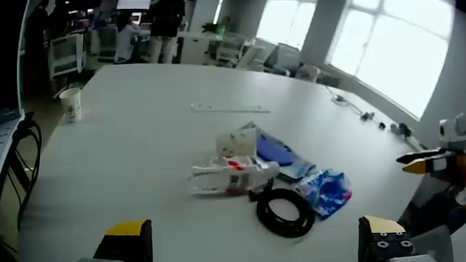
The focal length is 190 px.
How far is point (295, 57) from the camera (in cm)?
240.2
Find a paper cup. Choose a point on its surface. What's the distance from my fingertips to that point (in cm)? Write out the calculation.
Where the fingertips would meet: at (247, 214), depth ≈ 12.4 cm
Paper cup: at (238, 142), depth ≈ 37.9 cm
Forward = object depth - fingertip depth = 37.9 - 12.4 = 25.5 cm
Right of the fingertips ≈ -2.3 cm
Down from the fingertips ≈ -4.9 cm
Total distance = √(forward² + right² + down²) = √(25.5² + (-2.3)² + (-4.9)²) = 26.1 cm
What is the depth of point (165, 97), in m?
0.587
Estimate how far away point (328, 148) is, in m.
0.593
